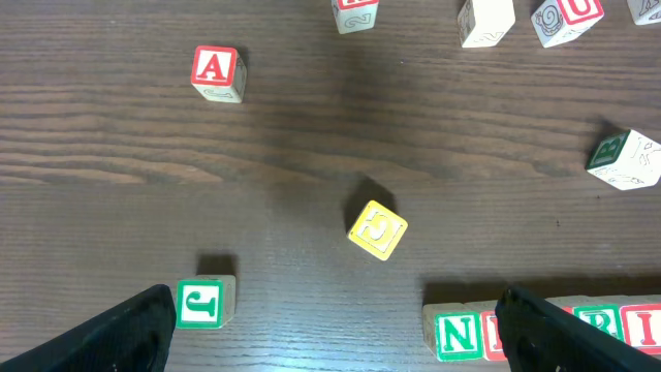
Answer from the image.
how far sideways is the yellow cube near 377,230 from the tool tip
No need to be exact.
Approximately 0.03 metres right.
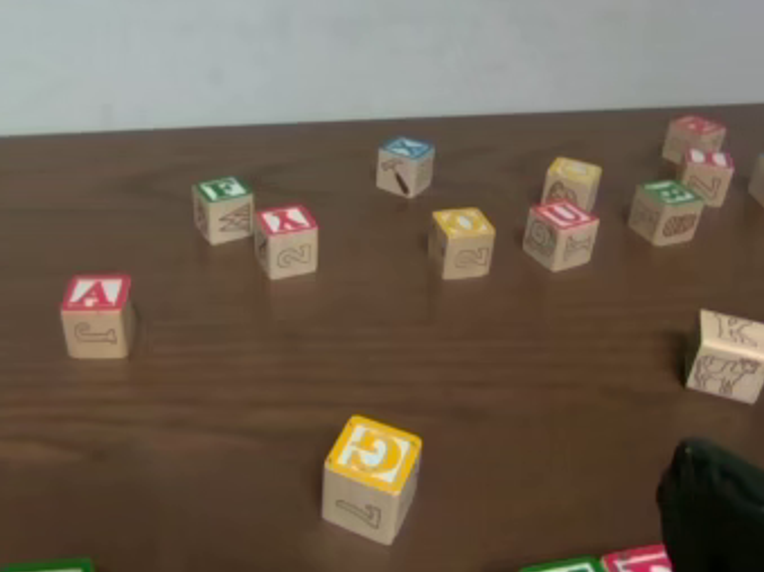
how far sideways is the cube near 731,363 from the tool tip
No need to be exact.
Approximately 0.20 metres right.
